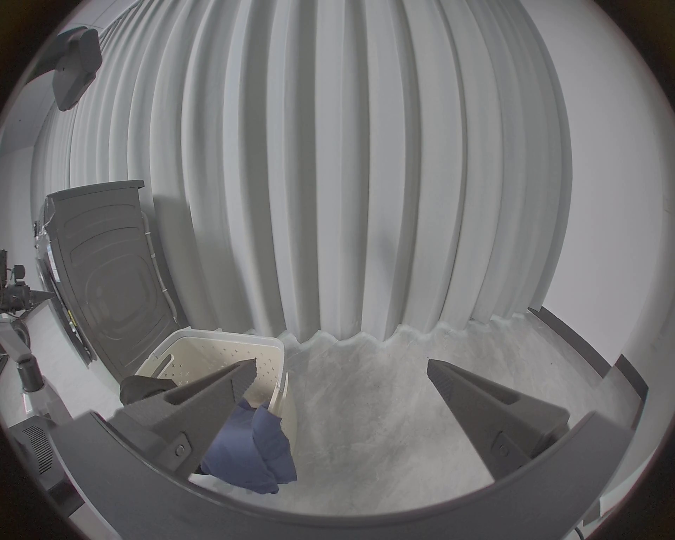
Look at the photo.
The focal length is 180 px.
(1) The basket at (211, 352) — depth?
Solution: The camera depth at the basket at (211, 352) is 460 millimeters.
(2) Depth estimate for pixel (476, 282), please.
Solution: The camera's distance to pixel (476, 282) comes out to 768 millimeters.
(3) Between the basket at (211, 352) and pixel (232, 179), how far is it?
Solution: A straight line from pixel (232, 179) to the basket at (211, 352) would be 613 millimeters long.
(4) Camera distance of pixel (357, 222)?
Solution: The camera depth at pixel (357, 222) is 688 millimeters.
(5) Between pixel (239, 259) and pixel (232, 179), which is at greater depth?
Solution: Between pixel (239, 259) and pixel (232, 179), the more distant from the lens is pixel (239, 259).
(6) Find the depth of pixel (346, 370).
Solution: From the viewpoint of this photo, pixel (346, 370) is 732 millimeters away.
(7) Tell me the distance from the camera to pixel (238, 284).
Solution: The camera depth at pixel (238, 284) is 819 millimeters.
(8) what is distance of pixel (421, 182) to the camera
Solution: The camera is separated from pixel (421, 182) by 677 millimeters.
